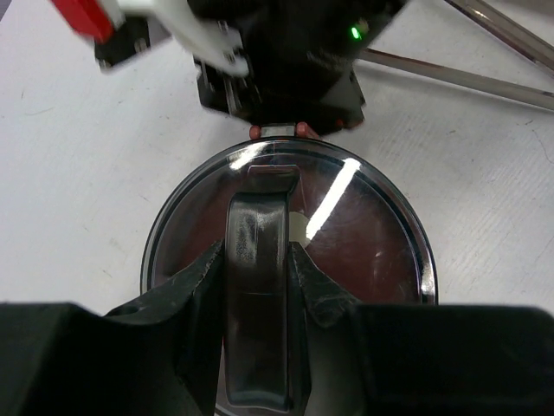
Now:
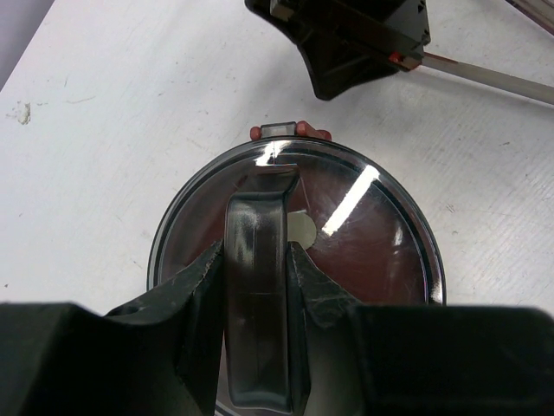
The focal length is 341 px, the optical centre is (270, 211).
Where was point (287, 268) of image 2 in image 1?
on the gripper
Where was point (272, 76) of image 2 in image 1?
hidden
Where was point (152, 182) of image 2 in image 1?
[117, 190]
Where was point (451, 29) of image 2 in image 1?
[395, 27]
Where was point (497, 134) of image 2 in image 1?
[443, 123]
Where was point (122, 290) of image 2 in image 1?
[93, 300]
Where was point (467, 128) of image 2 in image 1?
[416, 119]
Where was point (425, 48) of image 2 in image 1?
[372, 46]
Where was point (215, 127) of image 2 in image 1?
[176, 132]
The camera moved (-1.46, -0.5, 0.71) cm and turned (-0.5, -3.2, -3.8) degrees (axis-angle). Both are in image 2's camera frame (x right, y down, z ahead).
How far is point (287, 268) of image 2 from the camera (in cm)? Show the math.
Same point in image 1: it moves with the camera, so can't triangulate
Depth ≈ 11.8 cm
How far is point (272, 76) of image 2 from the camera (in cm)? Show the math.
Same point in image 1: hidden, so can't triangulate
Depth ≈ 32.3 cm
